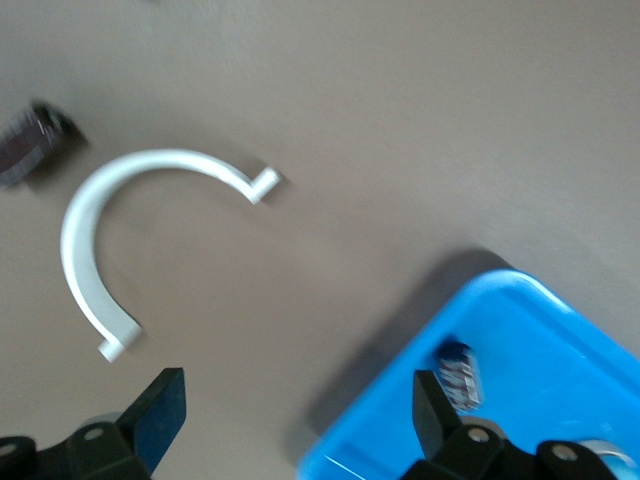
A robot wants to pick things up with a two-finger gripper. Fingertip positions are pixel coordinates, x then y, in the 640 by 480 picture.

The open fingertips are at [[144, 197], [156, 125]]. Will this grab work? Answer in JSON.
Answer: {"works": true}

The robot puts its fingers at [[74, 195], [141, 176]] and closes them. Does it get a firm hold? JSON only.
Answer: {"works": false, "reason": "finger_hits_object"}

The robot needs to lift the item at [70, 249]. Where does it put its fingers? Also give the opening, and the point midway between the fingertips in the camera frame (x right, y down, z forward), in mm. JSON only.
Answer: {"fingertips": [[83, 175], [121, 206]], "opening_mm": 33, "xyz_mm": [-161, -39, 280]}

